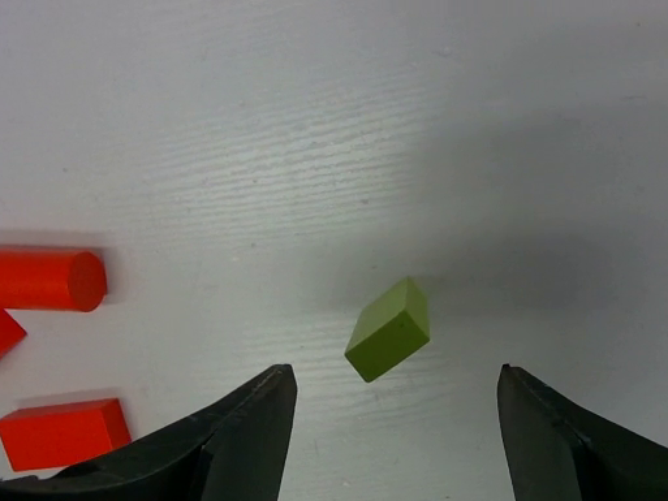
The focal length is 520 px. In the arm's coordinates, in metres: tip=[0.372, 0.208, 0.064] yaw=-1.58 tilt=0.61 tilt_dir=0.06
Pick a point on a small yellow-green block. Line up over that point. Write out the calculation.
Small yellow-green block: at (388, 329)
Going straight down, the gripper lands at: (396, 360)
Offset right in the picture: about -0.002 m
Offset up in the picture: about 0.011 m
Picture right, in the arm's axes = (cos(yaw), sin(yaw)) = (cos(-1.58), sin(-1.58)) = (-0.009, -1.000)
Picture up, in the arm's axes = (-sin(yaw), cos(yaw)) = (1.000, -0.009)
Move = offset right * picture right + offset up * picture up = -0.002 * (-0.009, -1.000) + 0.011 * (1.000, -0.009) = (0.011, 0.002) m
Goal = tip + move = (0.372, 0.208) + (0.011, 0.002) = (0.383, 0.210) m
Distance to move = sqrt(0.011^2 + 0.002^2) = 0.011 m
Lined up to begin with (within 0.02 m)? 0.011 < 0.02, so yes
